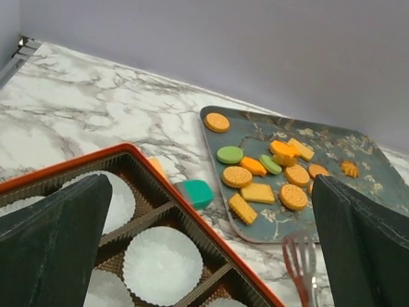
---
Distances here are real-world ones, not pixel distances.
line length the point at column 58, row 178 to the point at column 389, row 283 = 42.3 centimetres
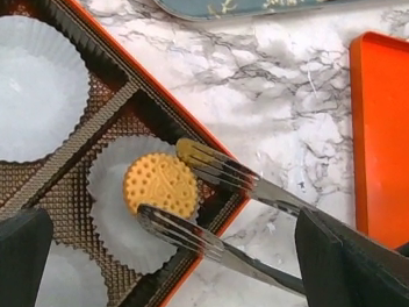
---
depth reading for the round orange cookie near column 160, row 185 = 29.3 centimetres
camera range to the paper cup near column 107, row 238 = 29.0 centimetres
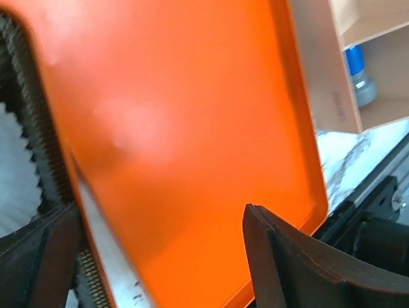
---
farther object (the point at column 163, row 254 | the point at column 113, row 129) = the point at column 163, row 254
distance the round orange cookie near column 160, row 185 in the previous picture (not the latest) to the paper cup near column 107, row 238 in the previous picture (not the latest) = 4.8 centimetres
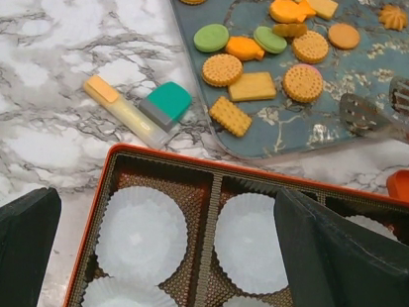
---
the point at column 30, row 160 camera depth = 40.1 centimetres
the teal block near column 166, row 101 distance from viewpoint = 43.4 centimetres
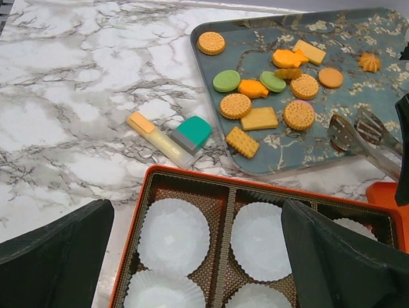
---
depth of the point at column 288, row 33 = 58.2 centimetres
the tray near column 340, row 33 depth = 59.7 centimetres
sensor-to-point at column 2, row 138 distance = 43.2 centimetres
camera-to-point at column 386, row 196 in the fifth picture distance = 43.6 centimetres
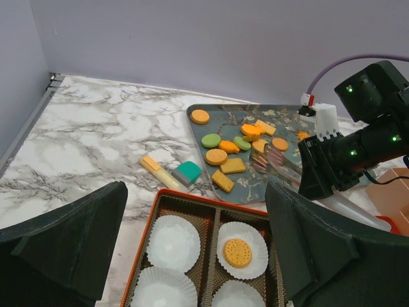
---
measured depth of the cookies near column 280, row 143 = 63.5 centimetres
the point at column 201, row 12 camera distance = 58.1 centimetres
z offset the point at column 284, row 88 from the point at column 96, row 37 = 13.5 centimetres
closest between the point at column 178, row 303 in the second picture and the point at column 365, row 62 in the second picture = the point at column 178, row 303 in the second picture
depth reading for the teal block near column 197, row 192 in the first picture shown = 52.8 centimetres
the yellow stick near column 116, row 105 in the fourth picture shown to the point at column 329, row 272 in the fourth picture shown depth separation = 33.2 centimetres
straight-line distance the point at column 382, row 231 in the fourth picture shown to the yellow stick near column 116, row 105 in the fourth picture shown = 31.1 centimetres
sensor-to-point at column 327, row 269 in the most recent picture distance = 7.6 centimetres
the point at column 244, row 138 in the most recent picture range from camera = 60.7 centimetres
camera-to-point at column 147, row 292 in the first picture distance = 41.2 centimetres
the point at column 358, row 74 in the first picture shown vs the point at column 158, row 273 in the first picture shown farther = the point at column 358, row 74 in the first picture shown
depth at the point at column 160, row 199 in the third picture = 24.1 centimetres
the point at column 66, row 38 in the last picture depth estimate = 60.8 centimetres
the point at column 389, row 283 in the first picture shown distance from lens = 8.0 centimetres
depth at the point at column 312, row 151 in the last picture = 40.7 centimetres
